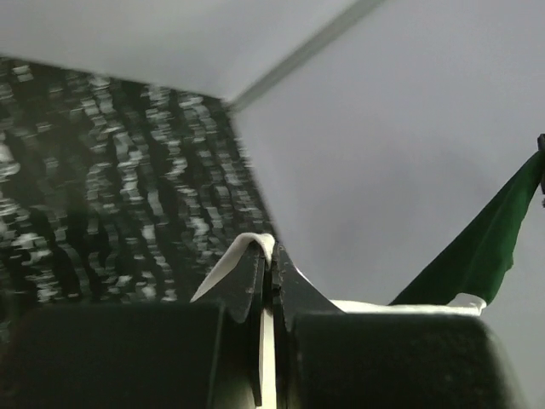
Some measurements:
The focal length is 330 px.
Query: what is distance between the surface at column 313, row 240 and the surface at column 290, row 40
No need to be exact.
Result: roughly 53cm
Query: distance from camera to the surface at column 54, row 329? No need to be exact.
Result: roughly 3cm
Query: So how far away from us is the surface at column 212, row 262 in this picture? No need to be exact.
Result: roughly 71cm
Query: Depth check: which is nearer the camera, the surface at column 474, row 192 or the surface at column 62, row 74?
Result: the surface at column 62, row 74
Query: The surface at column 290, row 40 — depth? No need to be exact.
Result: roughly 82cm
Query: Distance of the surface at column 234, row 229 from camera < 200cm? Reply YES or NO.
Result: YES
